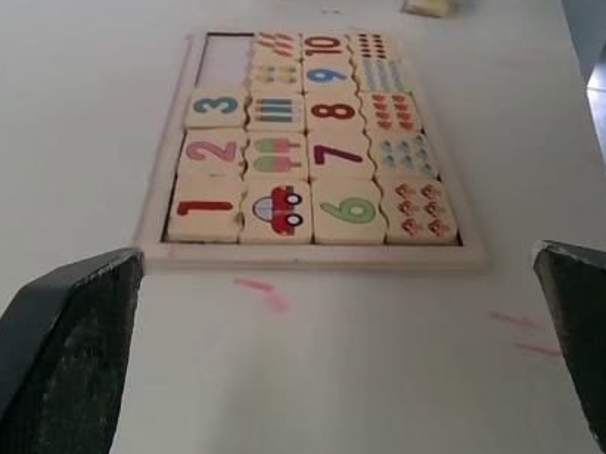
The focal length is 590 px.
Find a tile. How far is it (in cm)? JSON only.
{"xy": [277, 205], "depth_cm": 23.1}
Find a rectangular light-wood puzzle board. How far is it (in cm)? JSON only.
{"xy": [304, 156], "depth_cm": 25.7}
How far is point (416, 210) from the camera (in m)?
0.233
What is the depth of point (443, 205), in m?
0.236
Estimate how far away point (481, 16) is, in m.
0.391
